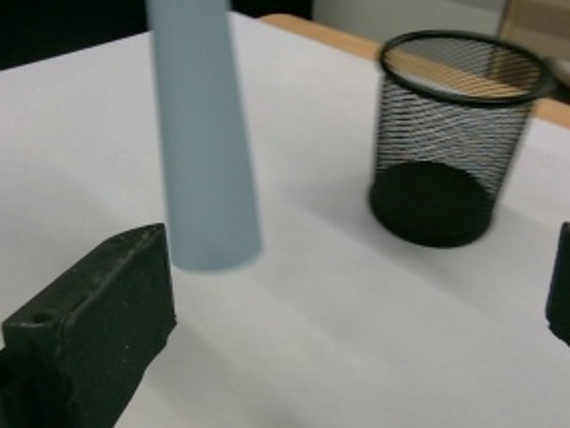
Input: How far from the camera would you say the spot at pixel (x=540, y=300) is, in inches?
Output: 8.7 in
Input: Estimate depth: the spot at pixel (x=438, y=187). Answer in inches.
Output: 9.0 in
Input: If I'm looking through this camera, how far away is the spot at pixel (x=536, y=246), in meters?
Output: 0.252 m
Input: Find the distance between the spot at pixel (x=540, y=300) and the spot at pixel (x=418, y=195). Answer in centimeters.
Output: 8.6 cm
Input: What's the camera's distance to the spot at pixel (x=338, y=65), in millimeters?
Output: 458 mm
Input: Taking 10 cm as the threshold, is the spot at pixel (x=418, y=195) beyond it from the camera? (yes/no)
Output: yes
